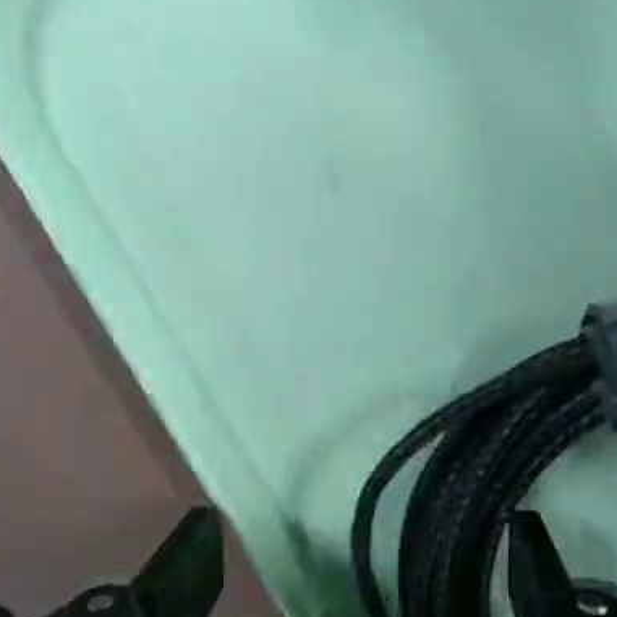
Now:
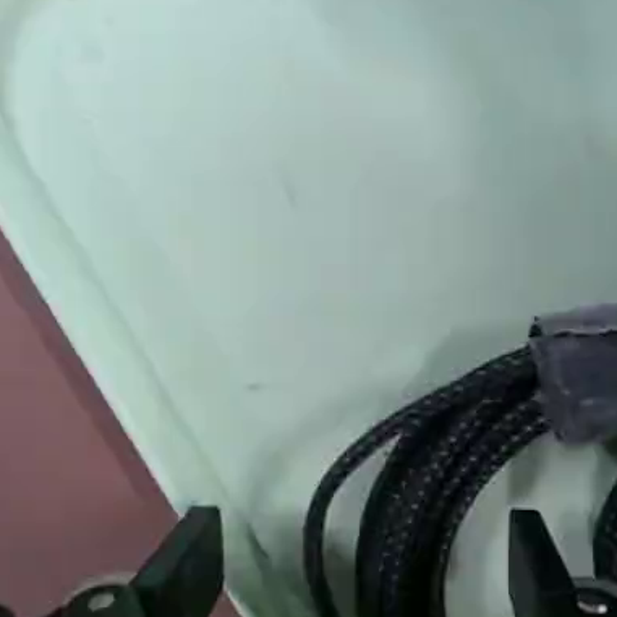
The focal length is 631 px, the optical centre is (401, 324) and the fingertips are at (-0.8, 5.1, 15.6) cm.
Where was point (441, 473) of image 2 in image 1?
[493, 466]
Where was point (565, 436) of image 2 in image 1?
out of view
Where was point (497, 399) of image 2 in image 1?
[554, 389]
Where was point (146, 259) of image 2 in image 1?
[184, 249]
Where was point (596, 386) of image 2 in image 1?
out of view
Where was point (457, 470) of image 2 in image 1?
[509, 463]
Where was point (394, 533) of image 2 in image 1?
[443, 529]
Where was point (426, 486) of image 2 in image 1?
[479, 479]
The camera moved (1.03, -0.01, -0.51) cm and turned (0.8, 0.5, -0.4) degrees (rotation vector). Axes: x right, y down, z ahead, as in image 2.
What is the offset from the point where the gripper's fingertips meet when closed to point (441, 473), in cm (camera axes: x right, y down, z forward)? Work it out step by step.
Match in image 1: (493, 466)
Lens distortion: small
With the camera's turn undone = (493, 466) rotated by (-0.8, -0.5, 0.4) degrees = (487, 476)
Disparity in x = 487 − 441 = 46 px
Pixels from centre = 487 − 401 = 86 px
Depth = (focal length × move right − pixels from centre × move ahead) / disparity = (631 × 1.03 − 86 × (-0.51)) / 46 = (649.93 − (-43.86)) / 46 = 693.79 / 46 = 15.1 cm
Right of the camera = (x − centre x) × depth / focal length = (441 − 401) × 15.1 / 631 = 1.0 cm
Down from the camera = (y − centre y) × depth / focal length = (473 − 324) × 15.1 / 631 = 3.6 cm
Offset = (right, down, depth) − fingertips = (1.0, 3.6, 15.1) − (-0.8, 5.1, 15.6) = (1.8, -1.5, -0.5) cm
Between the fingers? maybe
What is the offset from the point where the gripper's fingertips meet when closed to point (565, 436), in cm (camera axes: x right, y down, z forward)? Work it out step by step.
Match in image 1: out of view, so can't triangulate
Depth ≈ 14.0 cm
Right of the camera = (x − centre x) × depth / focal length = (565 − 401) × 14.0 / 631 = 3.6 cm
Down from the camera = (y − centre y) × depth / focal length = (436 − 324) × 14.0 / 631 = 2.5 cm
Offset = (right, down, depth) − fingertips = (3.6, 2.5, 14.0) − (-0.8, 5.1, 15.6) = (4.4, -2.6, -1.6) cm
Between the fingers? no
